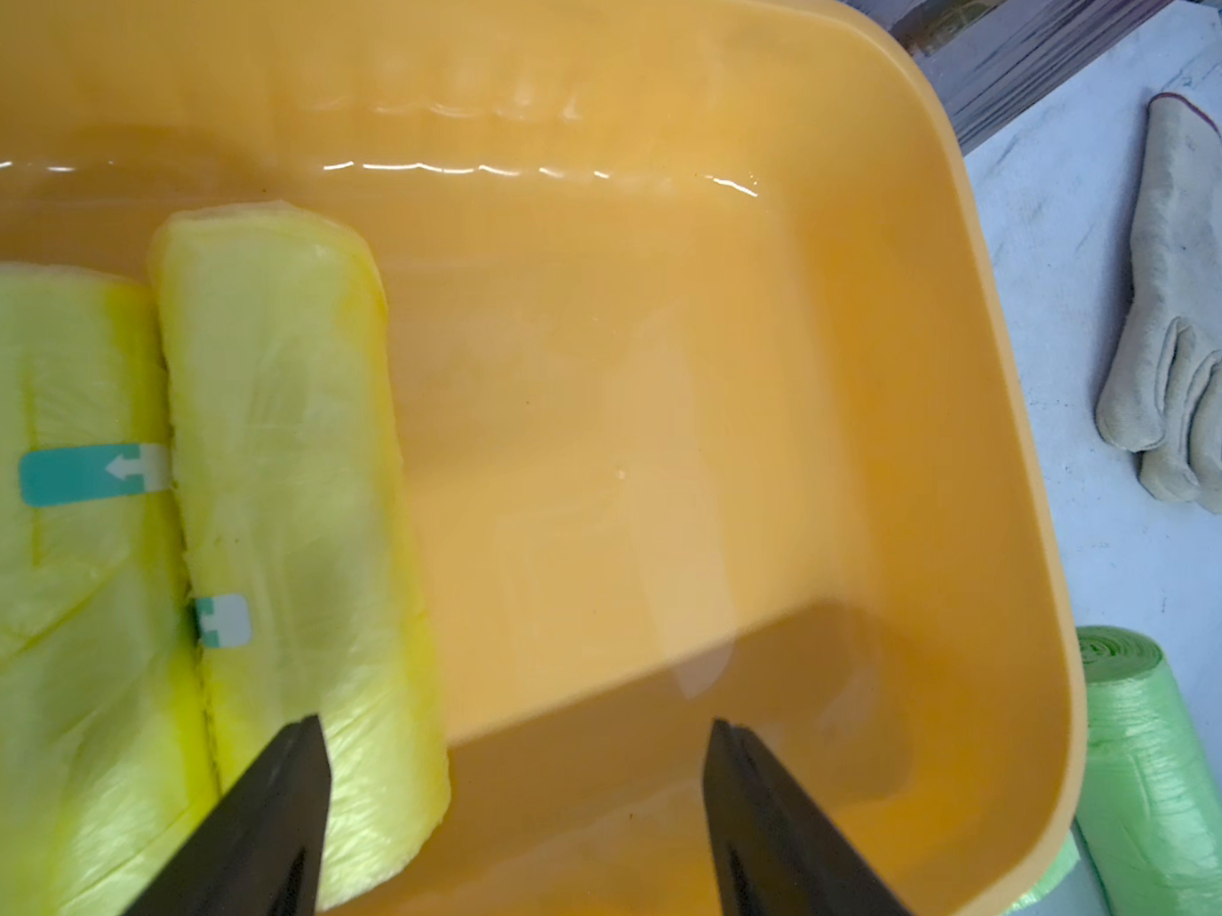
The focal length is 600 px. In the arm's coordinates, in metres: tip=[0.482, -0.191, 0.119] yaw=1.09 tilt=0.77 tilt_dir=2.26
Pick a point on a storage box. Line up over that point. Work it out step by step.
Storage box: pixel (670, 129)
Where the gripper would land: (437, 671)
Offset right in the image ~ 0.071 m
Offset up in the image ~ 0.170 m
Image right, in the arm's axes = (cos(yaw), sin(yaw)) = (cos(1.09), sin(1.09)) = (0.462, 0.887)
Image up, in the arm's axes = (-sin(yaw), cos(yaw)) = (-0.887, 0.462)
Move = offset right * image right + offset up * image up = 0.071 * (0.462, 0.887) + 0.170 * (-0.887, 0.462) = (-0.118, 0.142) m
Goal = tip + move = (0.482, -0.191) + (-0.118, 0.142) = (0.364, -0.049) m
Distance to move = sqrt((-0.118)**2 + 0.142**2) = 0.185 m
Lined up already (within 0.02 m)? 0.185 >= 0.02, so no
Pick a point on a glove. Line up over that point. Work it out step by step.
Glove: pixel (1196, 339)
Where the gripper would land: (437, 671)
Offset right in the image ~ 0.415 m
Offset up in the image ~ 0.142 m
Image right, in the arm's axes = (cos(yaw), sin(yaw)) = (cos(1.09), sin(1.09)) = (0.462, 0.887)
Image up, in the arm's axes = (-sin(yaw), cos(yaw)) = (-0.887, 0.462)
Move = offset right * image right + offset up * image up = 0.415 * (0.462, 0.887) + 0.142 * (-0.887, 0.462) = (0.066, 0.434) m
Goal = tip + move = (0.482, -0.191) + (0.066, 0.434) = (0.548, 0.243) m
Distance to move = sqrt(0.066**2 + 0.434**2) = 0.439 m
Lined up already (within 0.02 m)? 0.439 >= 0.02, so no
